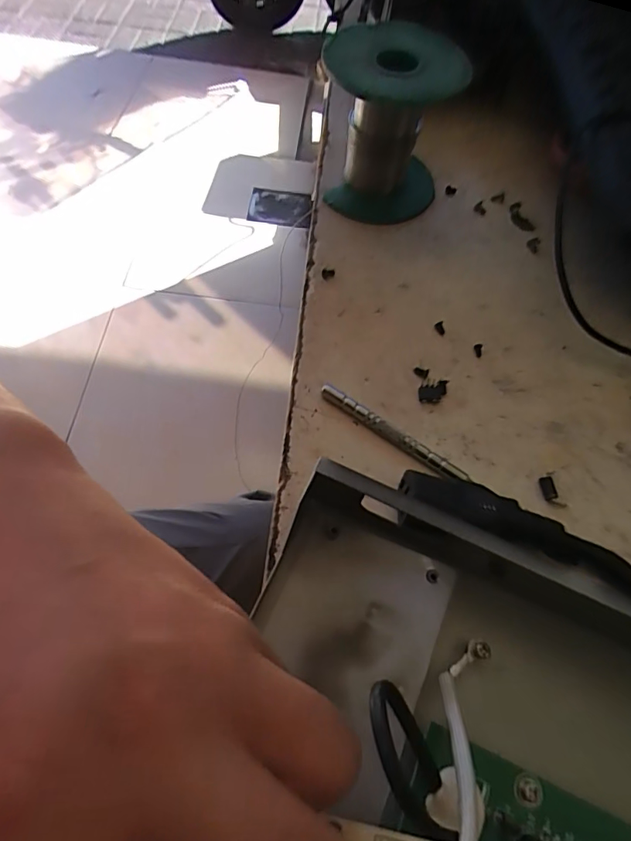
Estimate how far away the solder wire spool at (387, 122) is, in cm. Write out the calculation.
Edges: (394, 21), (394, 225)
Real size ≈ 10.4 cm
Size in pixels = 225 − 21 = 204 px
Focal length ≈ 480 px
Distance = focal length × real size / size in pixels = 480 × 10.4 / 204 = 24.5 cm
